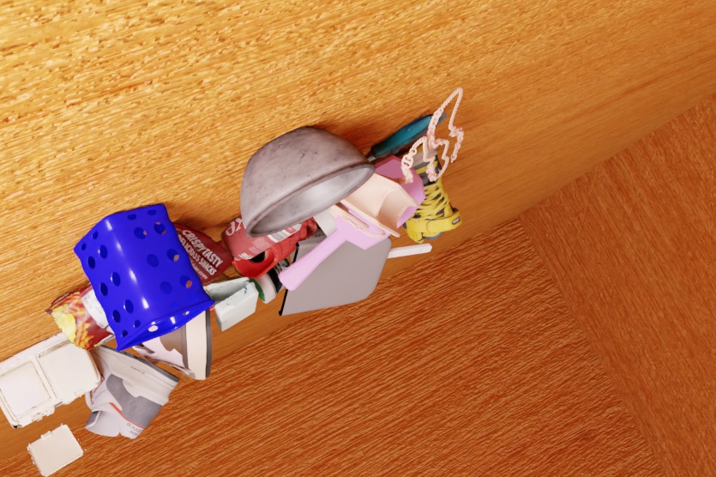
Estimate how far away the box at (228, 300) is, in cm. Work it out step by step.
Edge pixels: (213, 309), (258, 291)
Physical size across the view ≈ 7.4 cm
Apparent size = √((258 − 213)² + (309 − 291)²) = 48 px
Focal length ≈ 790 px
Depth = focal length × physical size / apparent size = 790 × 7.4 / 48 = 121.8 cm
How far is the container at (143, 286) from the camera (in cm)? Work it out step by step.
Edge pixels: (114, 213), (167, 334)
Physical size across the view ≈ 13.0 cm
Apparent size = √((167 − 114)² + (334 − 213)²) = 132 px
Depth = focal length × physical size / apparent size = 790 × 13.0 / 132 = 77.8 cm
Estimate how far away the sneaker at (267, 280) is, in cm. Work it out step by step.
Edge pixels: (248, 282), (291, 258)
Physical size across the view ≈ 8.1 cm
Apparent size = √((291 − 248)² + (282 − 258)²) = 49 px
Depth = focal length × physical size / apparent size = 790 × 8.1 / 49 = 130.6 cm
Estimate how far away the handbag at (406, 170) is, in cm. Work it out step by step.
Edge pixels: (462, 89), (371, 224)
Physical size across the view ≈ 19.3 cm
Apparent size = √((462 − 371)² + (224 − 89)²) = 163 px
Depth = focal length × physical size / apparent size = 790 × 19.3 / 163 = 93.5 cm
